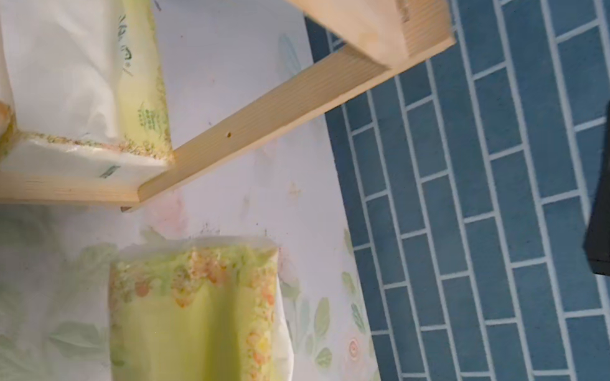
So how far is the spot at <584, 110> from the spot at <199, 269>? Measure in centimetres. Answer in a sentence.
Measured in 3D, the distance from the spot at <584, 110> to the spot at <199, 269> is 55.0 centimetres.

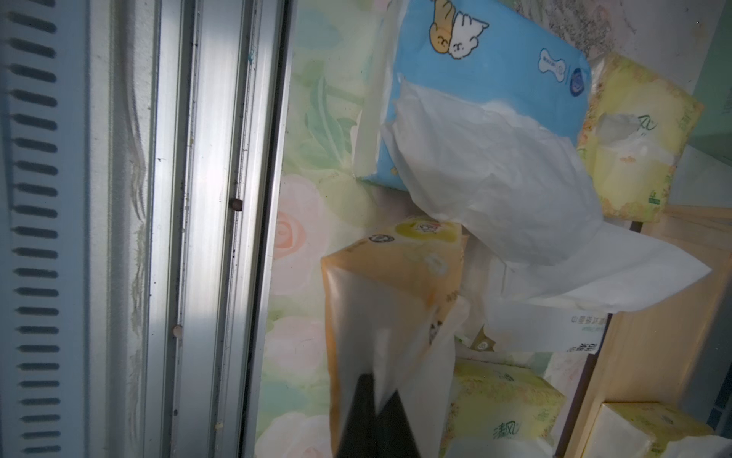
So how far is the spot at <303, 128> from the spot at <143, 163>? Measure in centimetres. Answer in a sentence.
Measured in 3D, the distance from the spot at <303, 128> to the spot at <143, 163> is 9.5 centimetres.

